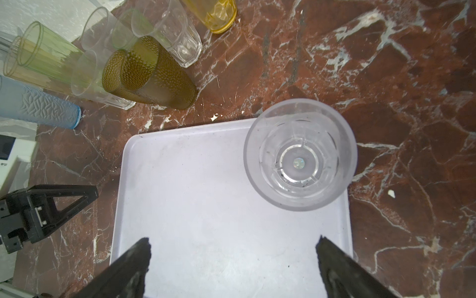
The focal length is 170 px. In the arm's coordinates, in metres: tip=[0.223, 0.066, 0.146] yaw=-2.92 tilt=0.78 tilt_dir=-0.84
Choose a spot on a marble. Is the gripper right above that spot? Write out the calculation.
Marble: pixel (382, 59)
Spot straight below the gripper: (276, 212)
Offset right in the picture: about 0.132 m
Offset up in the picture: about 0.167 m
Picture right, in the arm's axes = (cos(yaw), sin(yaw)) = (cos(-2.92), sin(-2.92)) = (-0.976, -0.220)
Picture up, in the arm's axes = (-sin(yaw), cos(yaw)) = (0.220, -0.976)
Move = offset right * picture right + offset up * picture up = 0.132 * (-0.976, -0.220) + 0.167 * (0.220, -0.976) = (-0.092, -0.192) m
Goal = tip + move = (0.223, 0.066) + (-0.092, -0.192) = (0.131, -0.126) m
Distance to move = sqrt((-0.092)^2 + (-0.192)^2) = 0.213 m
Lined up (within 0.02 m)? 0.213 >= 0.02, so no
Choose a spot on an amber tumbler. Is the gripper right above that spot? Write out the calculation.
Amber tumbler: pixel (154, 77)
Spot straight below the gripper: (276, 212)
Offset right in the picture: about -0.131 m
Offset up in the picture: about 0.163 m
Picture right, in the arm's axes = (cos(yaw), sin(yaw)) = (cos(-2.92), sin(-2.92)) = (-0.976, -0.220)
Picture up, in the arm's axes = (-sin(yaw), cos(yaw)) = (0.220, -0.976)
Move = offset right * picture right + offset up * picture up = -0.131 * (-0.976, -0.220) + 0.163 * (0.220, -0.976) = (0.164, -0.130) m
Goal = tip + move = (0.223, 0.066) + (0.164, -0.130) = (0.387, -0.064) m
Distance to move = sqrt(0.164^2 + (-0.130)^2) = 0.209 m
Lined up (within 0.02 m)? 0.209 >= 0.02, so no
